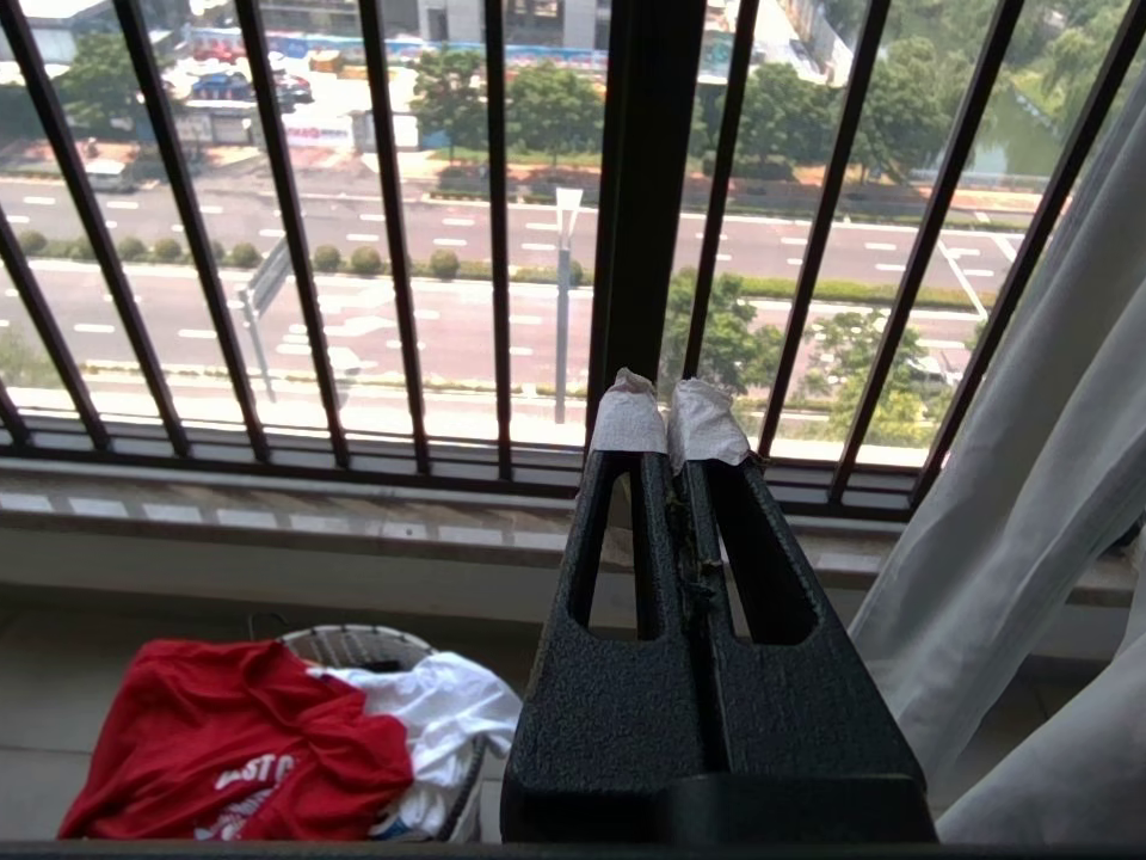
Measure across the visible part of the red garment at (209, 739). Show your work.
Real size ≈ 33.2 cm
Opposite edges: (99, 739), (405, 739)
Size in pixels = 405 - 99 = 306 px
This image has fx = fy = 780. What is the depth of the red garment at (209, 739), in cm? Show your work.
Depth = focal length * real size / size in pixels = 780 * 33.2 / 306 = 84.6 cm
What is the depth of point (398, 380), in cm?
116.8
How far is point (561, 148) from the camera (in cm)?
92.1
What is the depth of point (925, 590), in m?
0.740
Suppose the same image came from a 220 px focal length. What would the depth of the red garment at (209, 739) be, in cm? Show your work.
Depth = focal length * real size / size in pixels = 220 * 33.2 / 306 = 23.9 cm
